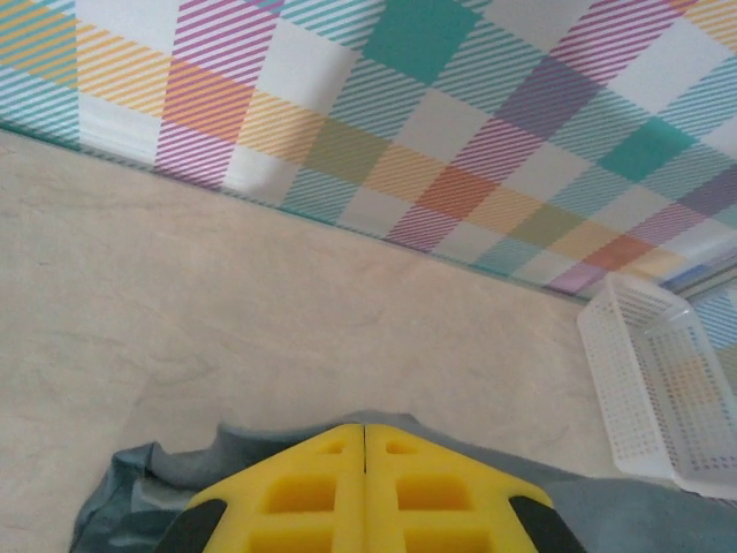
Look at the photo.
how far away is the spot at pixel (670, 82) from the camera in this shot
approx. 49.6 cm
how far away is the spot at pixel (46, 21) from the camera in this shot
approx. 43.0 cm
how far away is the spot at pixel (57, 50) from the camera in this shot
approx. 45.4 cm
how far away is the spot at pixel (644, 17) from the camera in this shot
approx. 43.6 cm
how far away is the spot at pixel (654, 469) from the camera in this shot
approx. 62.3 cm
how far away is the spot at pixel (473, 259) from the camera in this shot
approx. 78.5 cm
